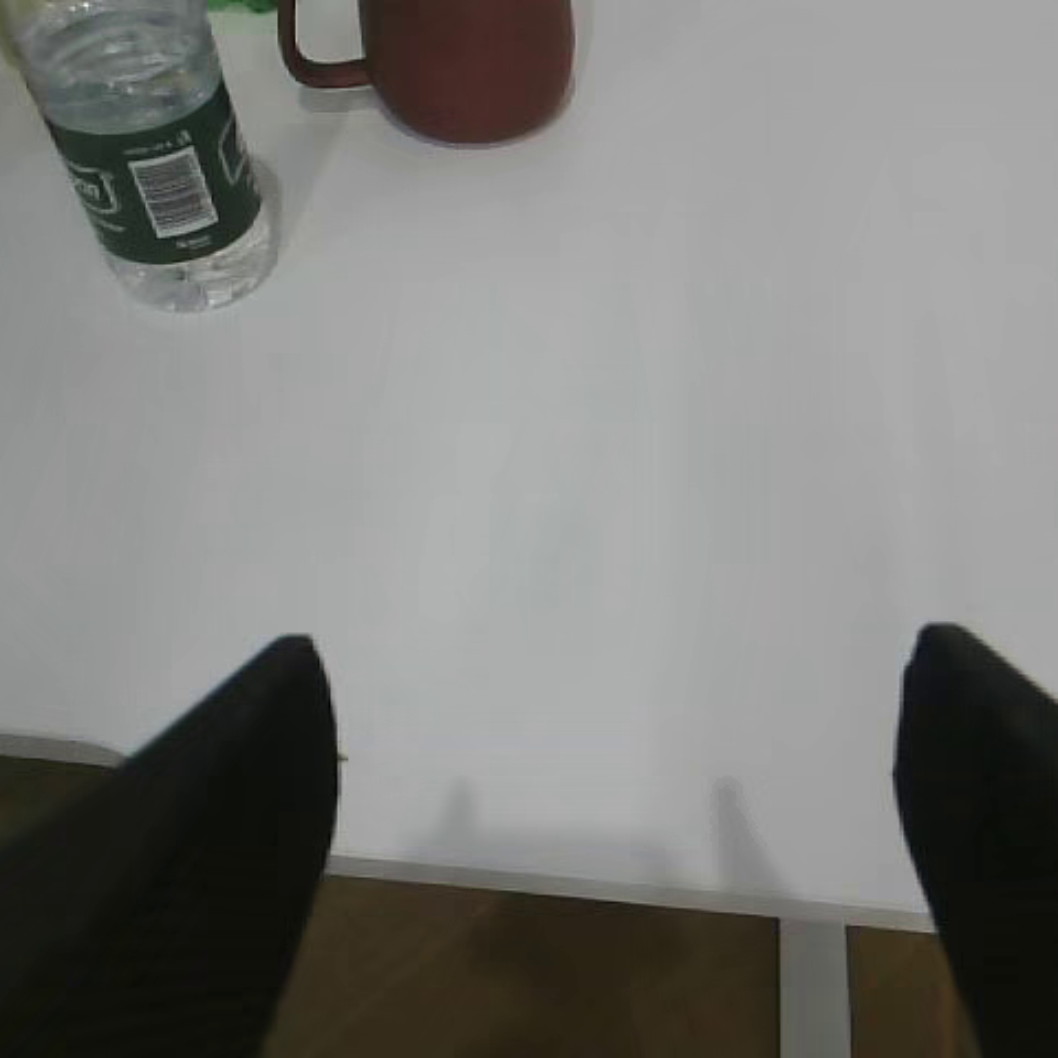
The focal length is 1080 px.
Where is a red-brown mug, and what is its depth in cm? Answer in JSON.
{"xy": [470, 71], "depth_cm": 37.4}
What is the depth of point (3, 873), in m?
0.075
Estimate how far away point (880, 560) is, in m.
0.289
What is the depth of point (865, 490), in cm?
30.3
